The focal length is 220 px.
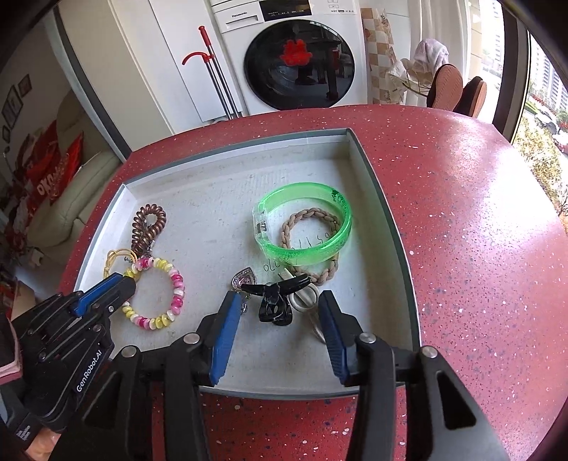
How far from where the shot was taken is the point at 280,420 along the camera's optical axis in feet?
0.332

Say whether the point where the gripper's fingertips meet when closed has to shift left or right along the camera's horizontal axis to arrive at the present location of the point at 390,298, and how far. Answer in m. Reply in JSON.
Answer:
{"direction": "right", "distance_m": 0.067}

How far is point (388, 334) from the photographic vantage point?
0.367 feet

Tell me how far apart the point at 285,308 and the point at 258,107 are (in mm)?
1082

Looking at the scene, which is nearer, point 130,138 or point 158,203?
point 158,203

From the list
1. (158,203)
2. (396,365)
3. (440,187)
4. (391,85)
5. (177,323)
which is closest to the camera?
(396,365)

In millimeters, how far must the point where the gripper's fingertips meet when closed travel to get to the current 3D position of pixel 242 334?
35

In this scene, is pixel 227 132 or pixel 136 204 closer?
pixel 136 204

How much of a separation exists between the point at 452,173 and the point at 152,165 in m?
0.434

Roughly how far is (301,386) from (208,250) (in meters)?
0.126

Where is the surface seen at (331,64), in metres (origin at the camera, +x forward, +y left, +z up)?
(0.697, -0.235, 0.778)

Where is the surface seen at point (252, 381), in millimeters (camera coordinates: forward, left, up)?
(116, 16, -87)

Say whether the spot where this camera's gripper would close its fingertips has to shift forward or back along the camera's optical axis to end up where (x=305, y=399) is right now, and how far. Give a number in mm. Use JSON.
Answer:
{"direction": "back", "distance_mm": 47}

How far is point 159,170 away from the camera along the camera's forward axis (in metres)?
0.224

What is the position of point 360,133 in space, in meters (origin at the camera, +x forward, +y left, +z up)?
(0.234, -0.103, 0.135)

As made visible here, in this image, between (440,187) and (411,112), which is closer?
(440,187)

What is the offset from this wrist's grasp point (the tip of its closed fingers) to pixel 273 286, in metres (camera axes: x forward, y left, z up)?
(-0.006, 0.003, 0.011)

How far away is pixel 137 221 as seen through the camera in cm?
19.5

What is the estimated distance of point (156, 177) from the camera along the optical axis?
0.757ft

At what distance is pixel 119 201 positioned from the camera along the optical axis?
0.227 meters

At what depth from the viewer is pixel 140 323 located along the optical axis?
14.5cm

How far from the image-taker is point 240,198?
20.2 cm

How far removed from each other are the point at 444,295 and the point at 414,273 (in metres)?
0.029

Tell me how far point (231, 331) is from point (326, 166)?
17.4 cm

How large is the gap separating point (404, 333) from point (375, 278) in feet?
0.149

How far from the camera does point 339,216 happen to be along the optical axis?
0.158 m

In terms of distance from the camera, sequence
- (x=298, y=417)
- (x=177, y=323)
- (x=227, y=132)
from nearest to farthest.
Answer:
(x=298, y=417), (x=177, y=323), (x=227, y=132)
